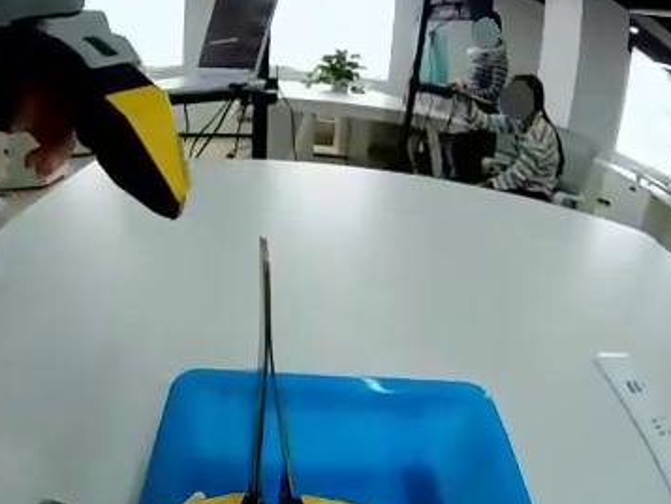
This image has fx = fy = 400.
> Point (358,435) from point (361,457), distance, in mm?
~15 millimetres
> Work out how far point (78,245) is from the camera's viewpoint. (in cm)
Looks like 31.2 centimetres.
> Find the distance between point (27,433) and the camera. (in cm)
I'd estimate 13.6 centimetres.
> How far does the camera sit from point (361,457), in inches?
Estimated at 6.1 inches.
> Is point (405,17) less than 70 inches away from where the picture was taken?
No.
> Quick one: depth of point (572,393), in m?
Maybe 0.227 metres.
